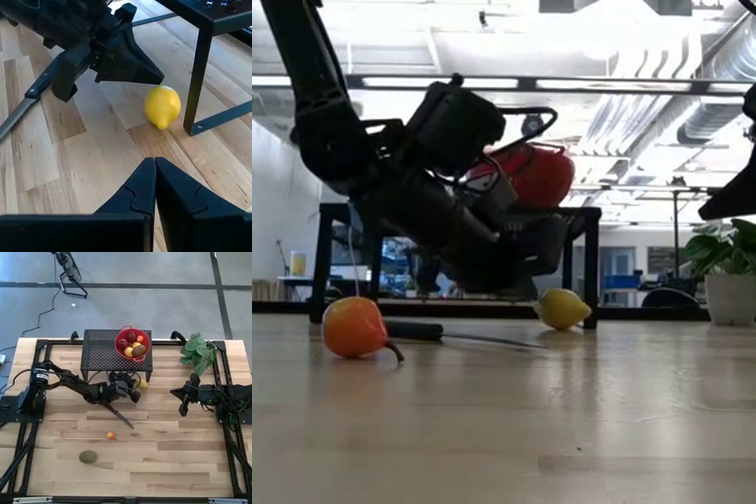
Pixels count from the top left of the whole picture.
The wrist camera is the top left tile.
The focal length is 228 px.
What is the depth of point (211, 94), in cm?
31.8
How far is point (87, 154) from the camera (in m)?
0.256
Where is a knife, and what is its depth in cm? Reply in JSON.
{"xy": [13, 122], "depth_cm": 28.9}
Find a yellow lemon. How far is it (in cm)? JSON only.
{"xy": [161, 107], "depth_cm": 26.2}
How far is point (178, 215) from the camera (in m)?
0.067
